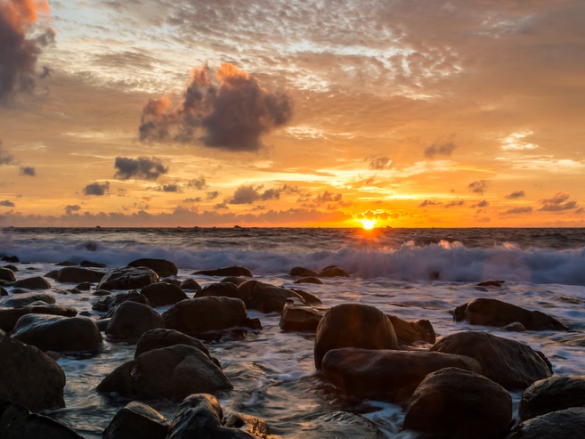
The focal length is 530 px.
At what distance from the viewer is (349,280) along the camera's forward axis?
15.4 m

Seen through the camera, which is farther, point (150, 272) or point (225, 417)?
point (150, 272)

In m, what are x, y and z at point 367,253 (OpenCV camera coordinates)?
(2.69, 1.21, 18.82)

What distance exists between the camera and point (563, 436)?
332 cm

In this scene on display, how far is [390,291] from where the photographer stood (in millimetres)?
12937

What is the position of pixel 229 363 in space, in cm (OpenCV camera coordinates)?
(-67, 155, 587)

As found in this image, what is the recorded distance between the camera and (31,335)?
642 cm

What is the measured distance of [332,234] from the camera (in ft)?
159

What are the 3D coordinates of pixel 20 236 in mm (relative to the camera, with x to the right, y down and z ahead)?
(-21356, 1282, 44004)

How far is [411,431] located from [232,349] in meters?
3.18

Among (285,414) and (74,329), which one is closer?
(285,414)

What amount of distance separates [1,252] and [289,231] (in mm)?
43800

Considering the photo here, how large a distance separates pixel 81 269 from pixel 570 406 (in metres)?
12.8

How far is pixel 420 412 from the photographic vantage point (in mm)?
3913

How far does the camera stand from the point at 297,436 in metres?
3.72

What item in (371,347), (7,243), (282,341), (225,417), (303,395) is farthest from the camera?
(7,243)

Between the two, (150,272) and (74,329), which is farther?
(150,272)

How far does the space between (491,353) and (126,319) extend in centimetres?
458

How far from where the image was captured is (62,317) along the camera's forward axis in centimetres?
656

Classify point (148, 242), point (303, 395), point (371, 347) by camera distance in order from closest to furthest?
point (303, 395), point (371, 347), point (148, 242)

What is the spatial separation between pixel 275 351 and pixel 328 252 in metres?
14.0

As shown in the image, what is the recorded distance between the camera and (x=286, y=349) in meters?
6.62

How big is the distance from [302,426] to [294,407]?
1.66 ft
